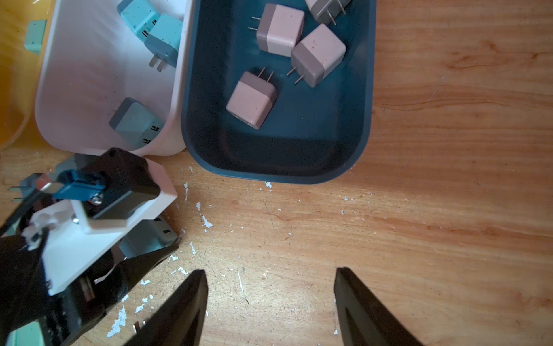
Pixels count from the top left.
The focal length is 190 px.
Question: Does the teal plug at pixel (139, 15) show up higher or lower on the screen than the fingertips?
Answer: higher

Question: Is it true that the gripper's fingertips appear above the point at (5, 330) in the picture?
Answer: yes

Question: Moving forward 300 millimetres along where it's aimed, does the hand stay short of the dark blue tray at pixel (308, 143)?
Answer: no

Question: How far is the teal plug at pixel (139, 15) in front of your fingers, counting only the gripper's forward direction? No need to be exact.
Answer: roughly 230 millimetres

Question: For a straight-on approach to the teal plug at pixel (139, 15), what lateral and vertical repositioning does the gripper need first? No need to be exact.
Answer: 166 millimetres to the left; 140 millimetres up

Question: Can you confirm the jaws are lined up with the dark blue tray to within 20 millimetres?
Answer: no

